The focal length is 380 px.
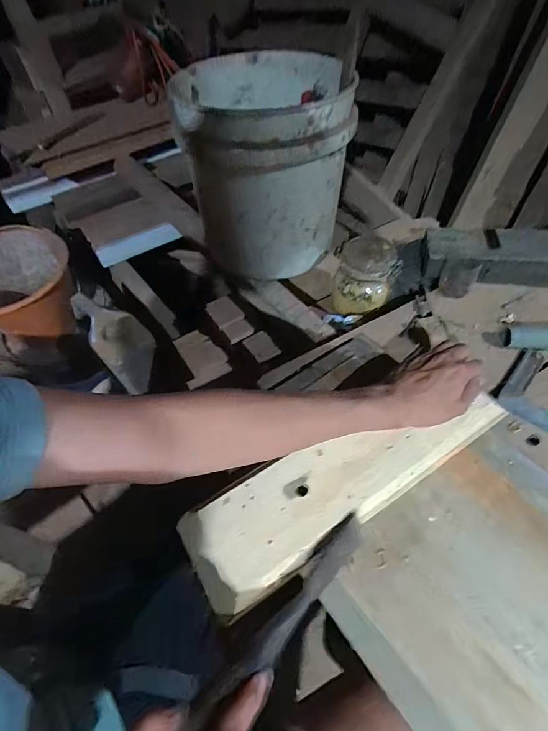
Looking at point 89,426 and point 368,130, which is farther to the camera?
point 368,130

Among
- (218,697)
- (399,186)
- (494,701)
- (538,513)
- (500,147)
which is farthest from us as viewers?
(399,186)

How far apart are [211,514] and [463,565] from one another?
0.25 m

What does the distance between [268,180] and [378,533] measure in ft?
1.60

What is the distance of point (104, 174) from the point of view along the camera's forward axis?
3.768ft

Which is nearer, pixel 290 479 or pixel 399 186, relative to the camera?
pixel 290 479

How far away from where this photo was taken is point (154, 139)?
110.9 cm

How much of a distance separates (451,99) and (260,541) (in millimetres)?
1035

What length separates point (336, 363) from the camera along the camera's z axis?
0.52 m

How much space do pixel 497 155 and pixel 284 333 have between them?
1.968 feet

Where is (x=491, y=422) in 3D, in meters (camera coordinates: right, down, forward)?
(0.250, 0.065, 0.435)

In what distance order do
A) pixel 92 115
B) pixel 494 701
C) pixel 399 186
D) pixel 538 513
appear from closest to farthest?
pixel 494 701 → pixel 538 513 → pixel 399 186 → pixel 92 115

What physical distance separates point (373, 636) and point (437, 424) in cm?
21.5

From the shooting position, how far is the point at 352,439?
418mm

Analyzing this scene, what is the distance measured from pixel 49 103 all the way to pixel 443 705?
1762 mm

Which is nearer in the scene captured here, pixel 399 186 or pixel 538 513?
pixel 538 513

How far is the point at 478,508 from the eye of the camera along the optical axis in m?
0.39

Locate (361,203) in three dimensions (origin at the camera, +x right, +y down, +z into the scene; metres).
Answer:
(0.249, -0.462, 1.082)

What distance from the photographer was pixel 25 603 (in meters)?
0.59

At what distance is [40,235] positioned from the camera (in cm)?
100.1

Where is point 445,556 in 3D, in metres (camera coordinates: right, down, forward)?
(0.166, 0.186, 0.368)

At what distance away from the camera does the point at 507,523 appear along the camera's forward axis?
0.39m

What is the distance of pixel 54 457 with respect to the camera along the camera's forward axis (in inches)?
9.58
